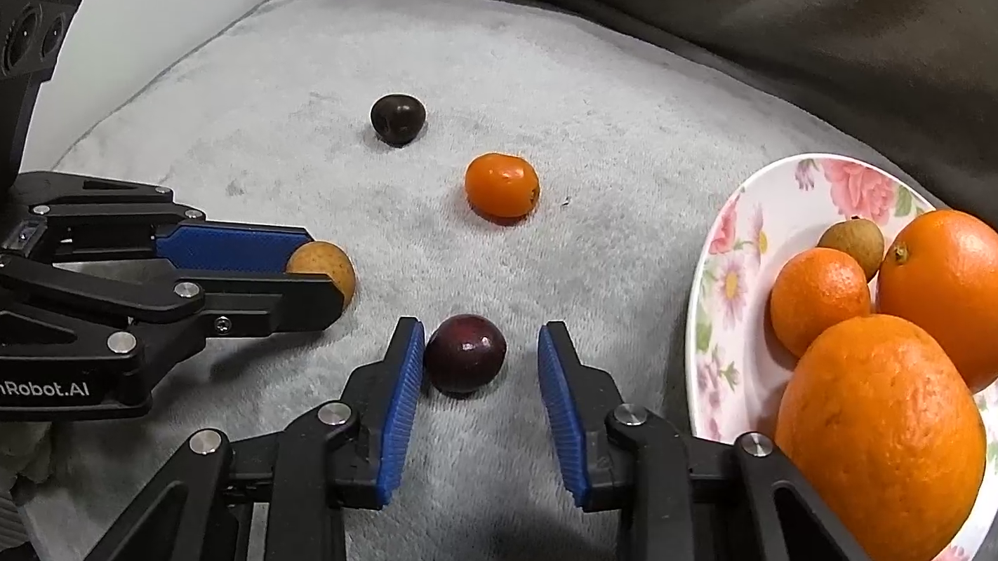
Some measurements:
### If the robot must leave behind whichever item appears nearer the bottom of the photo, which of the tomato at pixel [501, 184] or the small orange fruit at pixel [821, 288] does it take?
The tomato

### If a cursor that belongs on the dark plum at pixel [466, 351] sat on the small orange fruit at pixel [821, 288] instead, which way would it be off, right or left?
Right

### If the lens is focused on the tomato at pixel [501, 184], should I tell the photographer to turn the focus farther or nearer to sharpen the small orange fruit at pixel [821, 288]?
Nearer

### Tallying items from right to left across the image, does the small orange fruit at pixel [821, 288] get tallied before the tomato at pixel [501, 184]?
Yes

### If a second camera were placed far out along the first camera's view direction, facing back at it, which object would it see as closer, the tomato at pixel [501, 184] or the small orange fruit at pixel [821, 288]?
The tomato

